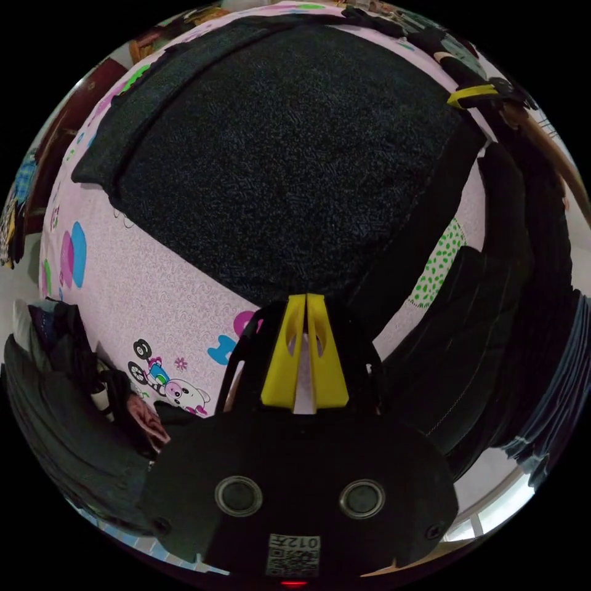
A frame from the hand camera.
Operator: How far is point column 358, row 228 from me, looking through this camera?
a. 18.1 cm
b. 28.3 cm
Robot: a.
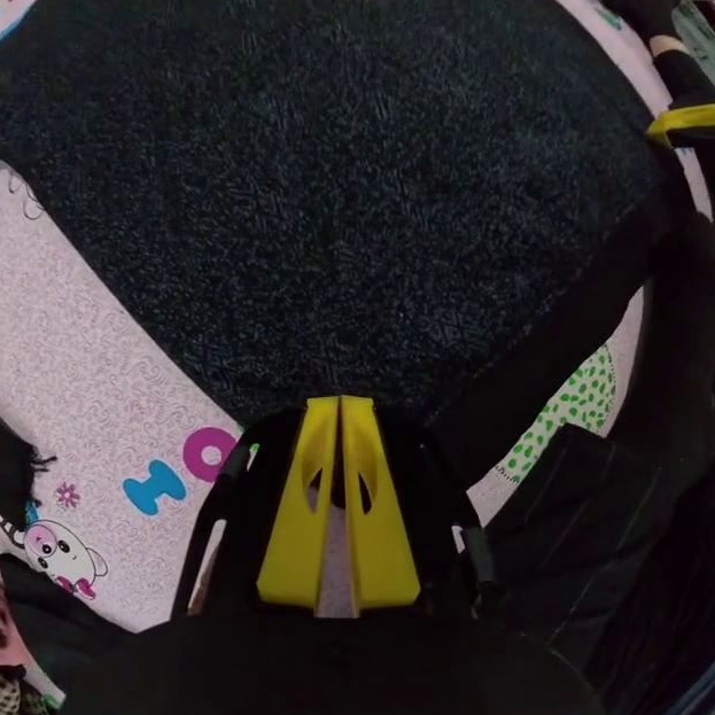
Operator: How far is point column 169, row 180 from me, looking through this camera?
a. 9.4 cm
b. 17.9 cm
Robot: b.
